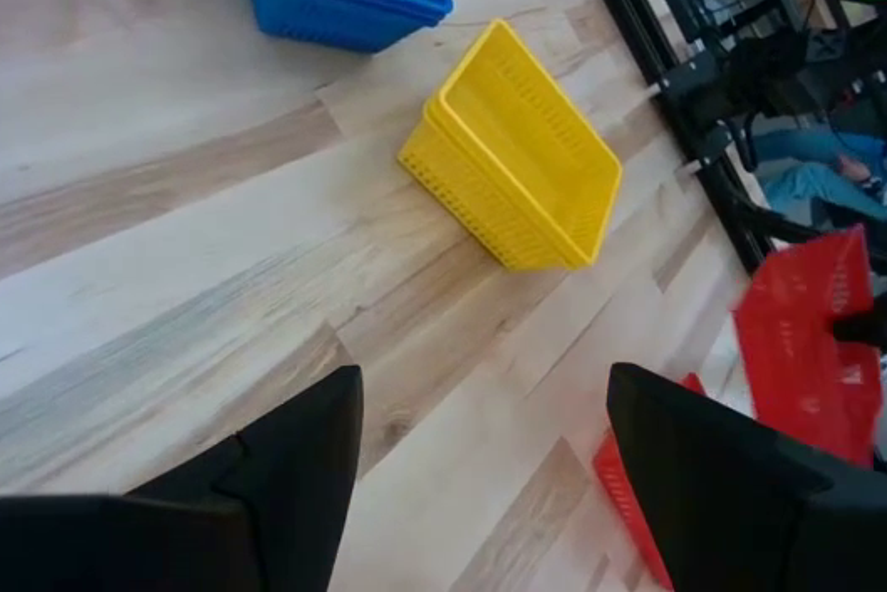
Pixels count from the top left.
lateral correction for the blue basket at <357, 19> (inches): 2.3 left
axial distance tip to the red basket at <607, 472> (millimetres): 247
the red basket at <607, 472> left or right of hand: right
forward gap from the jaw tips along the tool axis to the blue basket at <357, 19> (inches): 10.7
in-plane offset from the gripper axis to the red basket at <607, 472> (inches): 4.7 right, 8.4 down
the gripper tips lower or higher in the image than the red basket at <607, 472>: higher
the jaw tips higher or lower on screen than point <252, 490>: higher
